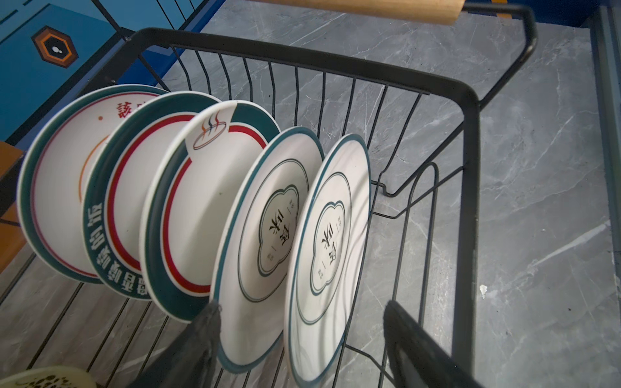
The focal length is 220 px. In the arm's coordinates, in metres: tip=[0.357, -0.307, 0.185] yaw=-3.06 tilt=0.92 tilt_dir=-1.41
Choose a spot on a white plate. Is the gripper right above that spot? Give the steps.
White plate: pixel (251, 267)
Going straight down, the gripper lands at: (312, 311)
Gap right in the picture ≈ -0.044 m
Gap up in the picture ≈ 0.028 m
Picture right, in the arm's axes = (cos(yaw), sin(yaw)) = (cos(-3.06), sin(-3.06)) = (-0.997, -0.082)
Picture up, in the arm's axes = (-sin(yaw), cos(yaw)) = (0.082, -0.997)
Move = gap right × picture right + gap up × picture up = -0.044 × (-0.997, -0.082) + 0.028 × (0.082, -0.997) = (0.046, -0.024) m
New position = tip + move = (0.357, -0.307) + (0.046, -0.024) = (0.403, -0.331) m
Length of the move = √(0.046² + (-0.024)²) = 0.052 m
Lined up (within 0.02 m)? 0.052 ≥ 0.02, so no
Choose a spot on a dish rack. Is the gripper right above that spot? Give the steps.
Dish rack: pixel (210, 42)
Going straight down, the gripper lands at: (312, 311)
Gap right in the picture ≈ -0.084 m
Gap up in the picture ≈ 0.212 m
Picture right, in the arm's axes = (cos(yaw), sin(yaw)) = (cos(-3.06), sin(-3.06)) = (-0.997, -0.082)
Picture up, in the arm's axes = (-sin(yaw), cos(yaw)) = (0.082, -0.997)
Move = gap right × picture right + gap up × picture up = -0.084 × (-0.997, -0.082) + 0.212 × (0.082, -0.997) = (0.101, -0.204) m
New position = tip + move = (0.357, -0.307) + (0.101, -0.204) = (0.458, -0.511) m
Length of the move = √(0.101² + (-0.204)²) = 0.228 m
Lined up (within 0.02 m)? 0.228 ≥ 0.02, so no
